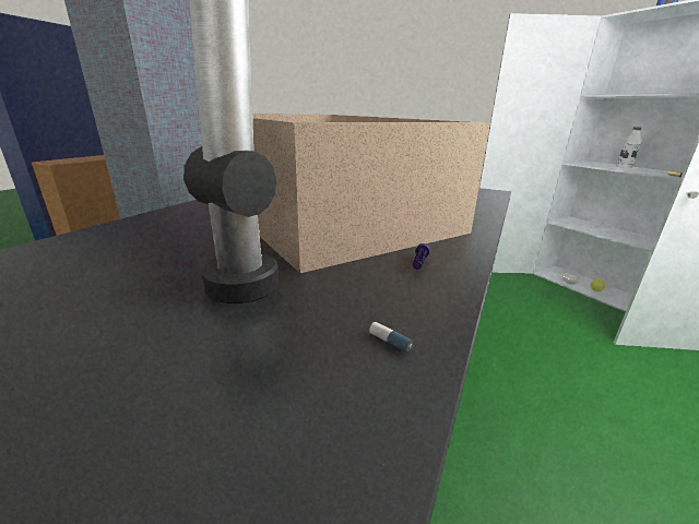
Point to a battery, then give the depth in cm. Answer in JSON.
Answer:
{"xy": [391, 336], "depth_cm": 37.5}

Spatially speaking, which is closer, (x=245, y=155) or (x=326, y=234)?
(x=245, y=155)

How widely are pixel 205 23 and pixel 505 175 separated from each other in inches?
67.44

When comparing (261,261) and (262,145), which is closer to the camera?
(261,261)

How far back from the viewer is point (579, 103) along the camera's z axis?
162.6cm

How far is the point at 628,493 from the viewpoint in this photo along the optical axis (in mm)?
846

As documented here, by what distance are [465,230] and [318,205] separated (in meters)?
0.361

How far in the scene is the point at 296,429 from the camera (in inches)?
10.96

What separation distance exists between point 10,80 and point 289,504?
2538 millimetres

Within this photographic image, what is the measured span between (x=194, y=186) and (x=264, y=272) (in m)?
0.137

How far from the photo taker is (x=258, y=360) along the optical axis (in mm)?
353

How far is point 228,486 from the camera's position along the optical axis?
0.236m

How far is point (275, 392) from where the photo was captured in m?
0.314

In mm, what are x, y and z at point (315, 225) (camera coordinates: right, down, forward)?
(-52, -56, 524)

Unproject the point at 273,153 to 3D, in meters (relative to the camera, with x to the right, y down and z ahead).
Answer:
(-0.118, -0.169, 0.535)

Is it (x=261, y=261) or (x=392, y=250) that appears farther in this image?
(x=392, y=250)

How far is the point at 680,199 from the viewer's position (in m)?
1.147

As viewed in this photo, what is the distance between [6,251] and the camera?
0.592 meters
